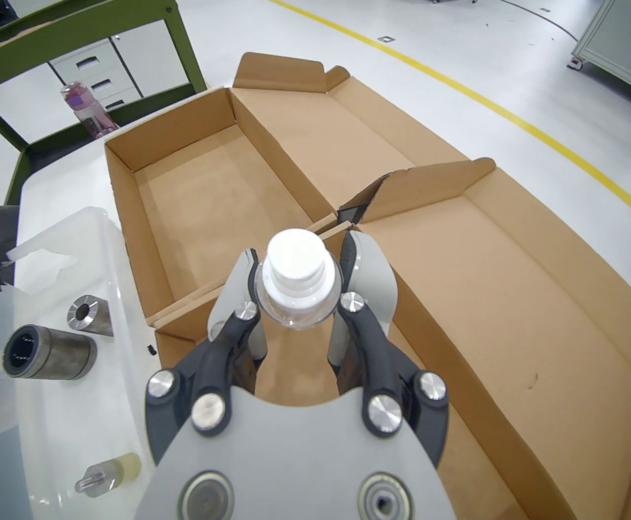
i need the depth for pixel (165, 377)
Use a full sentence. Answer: The z-distance from the camera to pixel (165, 377) is 7.0 centimeters.
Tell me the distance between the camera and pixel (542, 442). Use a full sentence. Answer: The scene depth at pixel (542, 442) is 14.3 centimeters.
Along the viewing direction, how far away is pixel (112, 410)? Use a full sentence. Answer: Pixel (112, 410) has a depth from the camera of 24.1 centimeters.
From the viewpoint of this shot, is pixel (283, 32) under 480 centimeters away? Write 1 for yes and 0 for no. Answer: 1
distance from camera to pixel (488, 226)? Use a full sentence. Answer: In camera coordinates, pixel (488, 226) has a depth of 28.8 centimeters.
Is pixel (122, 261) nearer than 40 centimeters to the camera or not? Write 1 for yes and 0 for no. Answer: 1
